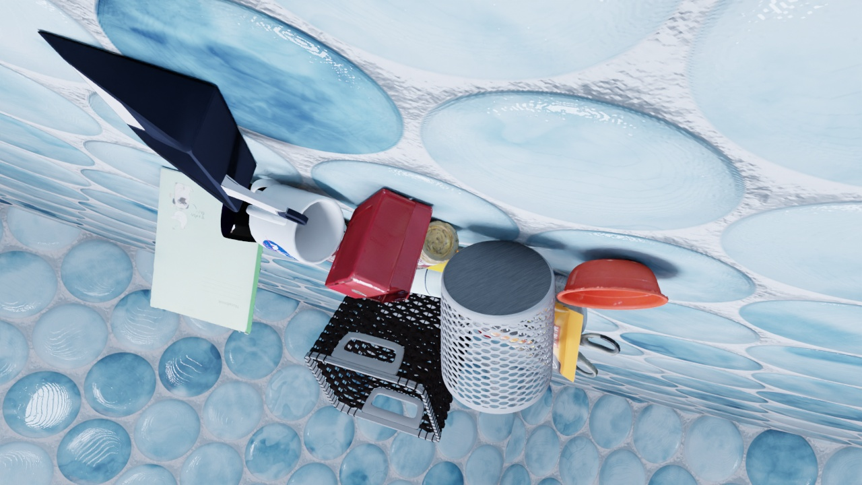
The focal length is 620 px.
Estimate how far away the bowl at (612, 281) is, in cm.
75.6
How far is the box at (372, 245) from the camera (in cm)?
80.0
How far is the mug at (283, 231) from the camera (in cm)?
82.1
